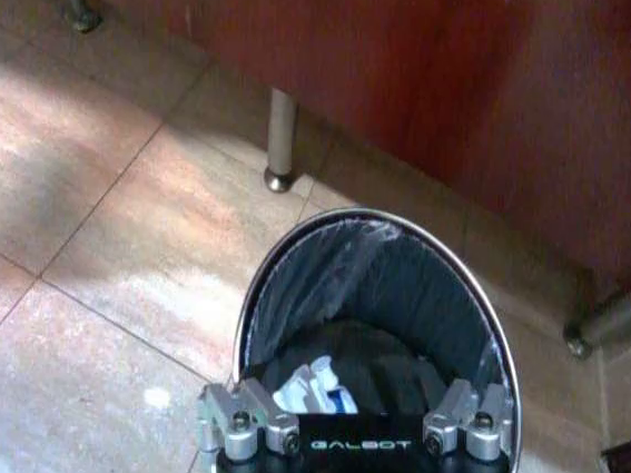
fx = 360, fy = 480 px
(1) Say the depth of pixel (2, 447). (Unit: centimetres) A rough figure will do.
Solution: 45 cm from the camera.
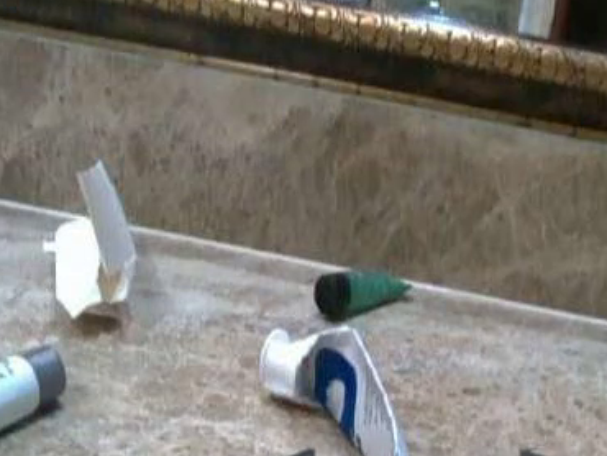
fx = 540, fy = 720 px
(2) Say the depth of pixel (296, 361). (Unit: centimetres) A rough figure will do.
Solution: 29 cm from the camera.
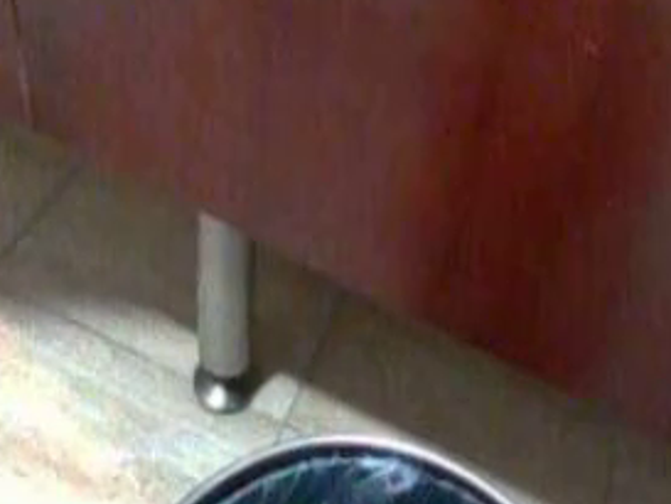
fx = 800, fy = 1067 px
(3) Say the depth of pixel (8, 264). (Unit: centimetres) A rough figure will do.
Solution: 83 cm from the camera.
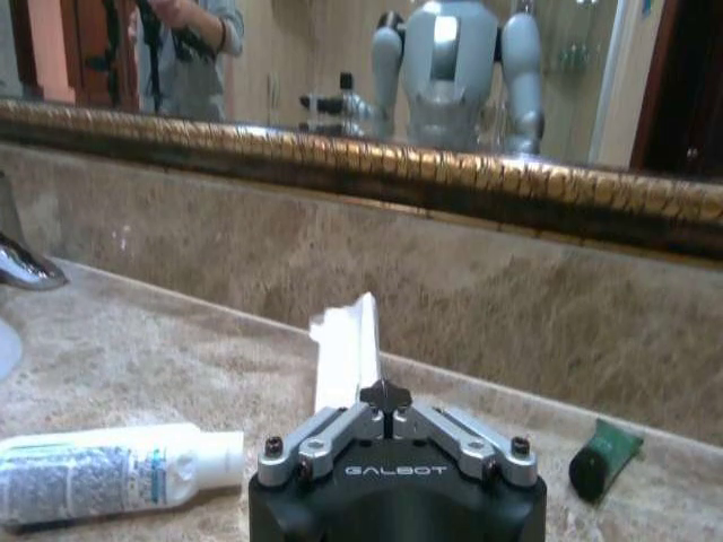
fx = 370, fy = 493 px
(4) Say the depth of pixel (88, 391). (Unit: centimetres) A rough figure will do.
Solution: 33 cm from the camera.
